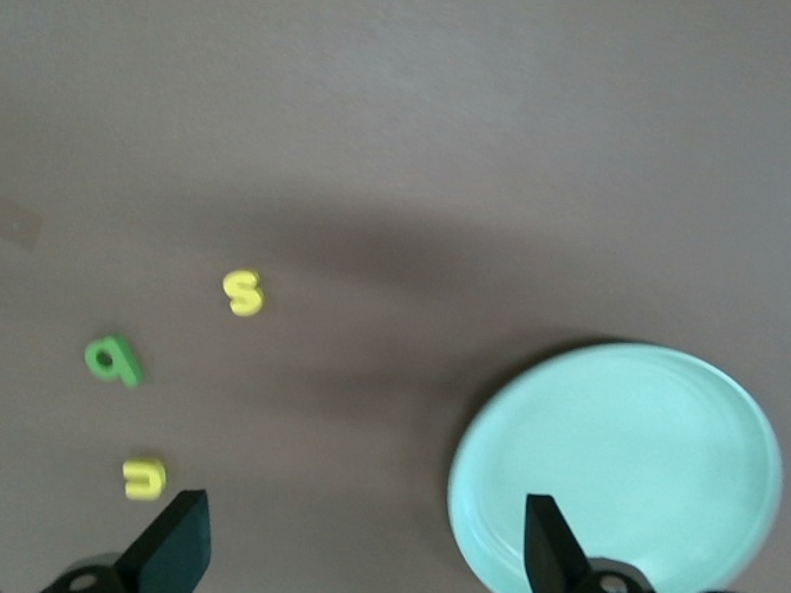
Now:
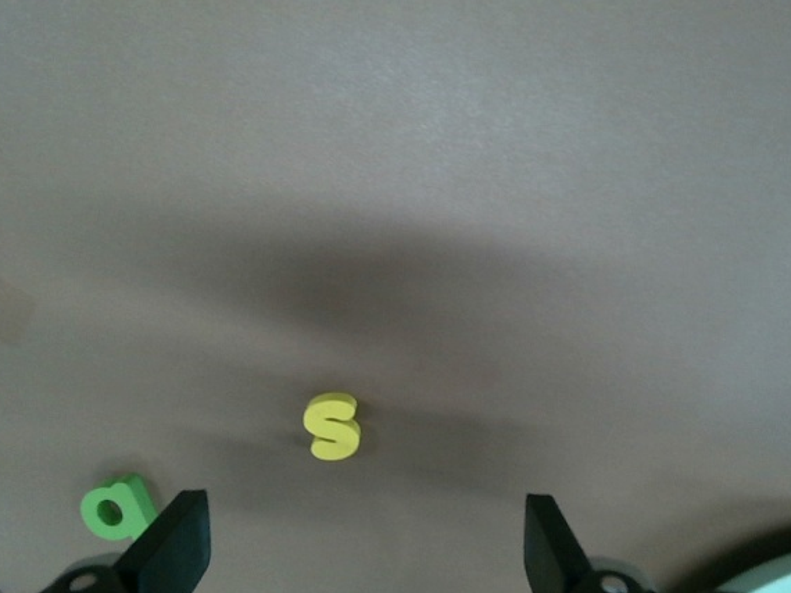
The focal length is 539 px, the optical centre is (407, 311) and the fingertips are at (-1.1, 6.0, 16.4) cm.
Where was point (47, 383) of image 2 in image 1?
[55, 275]
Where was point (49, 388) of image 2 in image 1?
[57, 278]
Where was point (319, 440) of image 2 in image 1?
[236, 301]
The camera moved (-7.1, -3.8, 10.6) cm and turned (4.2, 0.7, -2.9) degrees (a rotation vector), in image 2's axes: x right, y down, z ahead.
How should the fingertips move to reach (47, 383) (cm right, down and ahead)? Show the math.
Match in image 1: (55, 275)
Lens distortion: small
Corrected for the turn = (55, 275) rotated by (-4.2, -0.7, 2.9) degrees = (48, 296)
Shift in y = 296 - 383 = -87 px
Pixels from centre = 296 - 311 = -15 px
Depth = (focal length × move down - pixels from centre × move ahead) / shift = (539 × (-3.8) - (-15) × 10.6) / (-87) = (-2048.2 - (-159)) / (-87) = -1889.2 / (-87) = 21.7 cm
Right of the camera ≈ -14.7 cm
Down from the camera ≈ 2.9 cm
From the fingertips = (right, down, depth) - fingertips = (-14.7, 2.9, 21.7) - (-1.1, 6.0, 16.4) = (-13.6, -3.1, 5.3) cm
Between the fingers? no
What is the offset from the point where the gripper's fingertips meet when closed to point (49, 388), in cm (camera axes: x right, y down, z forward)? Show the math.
Match in image 1: (57, 278)
Lens distortion: small
Corrected for the turn = (57, 278) rotated by (-4.2, -0.7, 2.9) degrees = (50, 300)
Shift in y = 300 - 388 = -88 px
Pixels from centre = 300 - 311 = -11 px
Depth = (focal length × move down - pixels from centre × move ahead) / shift = (539 × (-3.8) - (-11) × 10.6) / (-88) = (-2048.2 - (-116.6)) / (-88) = -1931.6 / (-88) = 21.9 cm
Right of the camera ≈ -14.7 cm
Down from the camera ≈ 3.1 cm
From the fingertips = (right, down, depth) - fingertips = (-14.7, 3.1, 21.9) - (-1.1, 6.0, 16.4) = (-13.6, -2.9, 5.5) cm
Between the fingers? no
